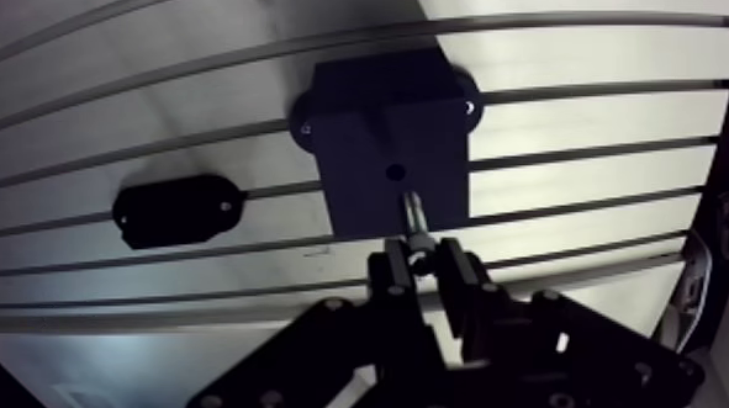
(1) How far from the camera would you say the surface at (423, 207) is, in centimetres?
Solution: 24.6 cm
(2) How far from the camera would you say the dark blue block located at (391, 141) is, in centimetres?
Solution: 22.2 cm
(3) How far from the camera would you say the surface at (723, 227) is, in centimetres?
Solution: 156.1 cm
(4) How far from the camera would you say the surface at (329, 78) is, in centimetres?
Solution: 24.6 cm
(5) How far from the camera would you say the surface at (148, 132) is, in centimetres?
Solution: 28.8 cm
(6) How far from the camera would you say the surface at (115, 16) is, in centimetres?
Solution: 23.8 cm
